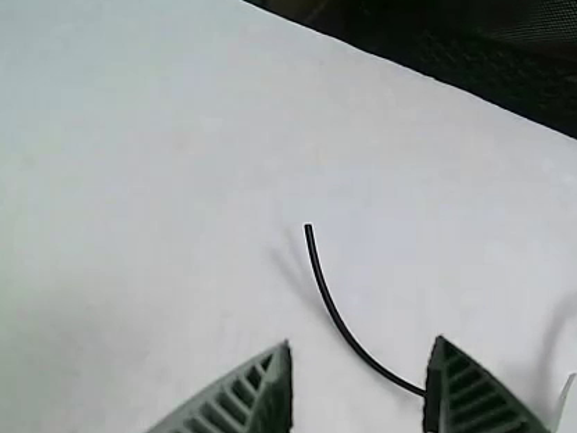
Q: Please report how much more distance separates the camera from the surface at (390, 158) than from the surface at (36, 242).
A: approx. 7.4 cm
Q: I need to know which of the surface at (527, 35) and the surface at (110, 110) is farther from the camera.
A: the surface at (527, 35)
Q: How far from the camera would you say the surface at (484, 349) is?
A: approx. 32.0 cm
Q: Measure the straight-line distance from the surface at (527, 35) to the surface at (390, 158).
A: approx. 37.5 cm
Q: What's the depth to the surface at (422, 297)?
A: approx. 33.8 cm
